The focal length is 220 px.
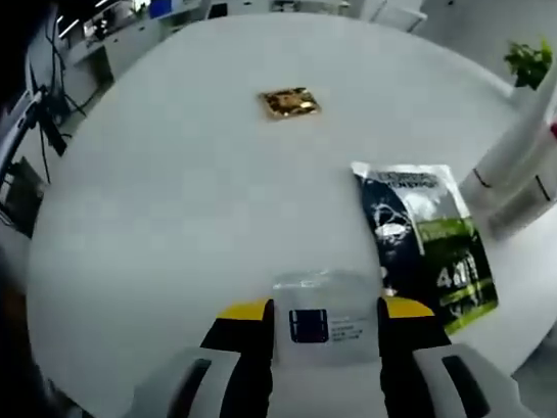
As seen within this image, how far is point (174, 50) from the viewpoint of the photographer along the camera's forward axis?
40.5cm

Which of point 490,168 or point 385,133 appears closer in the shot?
point 490,168

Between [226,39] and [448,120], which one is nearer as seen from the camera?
[448,120]

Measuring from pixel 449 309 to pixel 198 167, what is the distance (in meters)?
0.244

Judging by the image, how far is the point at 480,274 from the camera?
121 millimetres

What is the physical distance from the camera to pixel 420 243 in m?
0.141

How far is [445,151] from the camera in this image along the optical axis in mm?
200

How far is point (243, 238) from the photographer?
0.154 m

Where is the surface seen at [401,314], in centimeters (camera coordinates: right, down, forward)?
(5.1, 4.6, 7.4)

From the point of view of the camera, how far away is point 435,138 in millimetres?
212

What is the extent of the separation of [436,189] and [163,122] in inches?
12.72

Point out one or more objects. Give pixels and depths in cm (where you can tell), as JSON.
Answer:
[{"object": "white counter", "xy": [175, 191], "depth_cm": 17.7}, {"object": "green-and-black pouch", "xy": [427, 252], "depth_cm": 13.6}, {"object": "small gold packet", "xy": [289, 103], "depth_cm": 23.6}, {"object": "small clear sachet", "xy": [324, 316]}]

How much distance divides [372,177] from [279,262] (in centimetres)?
10.9

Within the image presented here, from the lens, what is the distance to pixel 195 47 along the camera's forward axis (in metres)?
0.393

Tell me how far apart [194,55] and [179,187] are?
14.60 inches

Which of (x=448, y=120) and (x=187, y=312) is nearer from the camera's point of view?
(x=187, y=312)

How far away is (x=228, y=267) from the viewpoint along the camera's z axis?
0.144 metres

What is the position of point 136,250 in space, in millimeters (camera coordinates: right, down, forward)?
(-121, 34, 150)
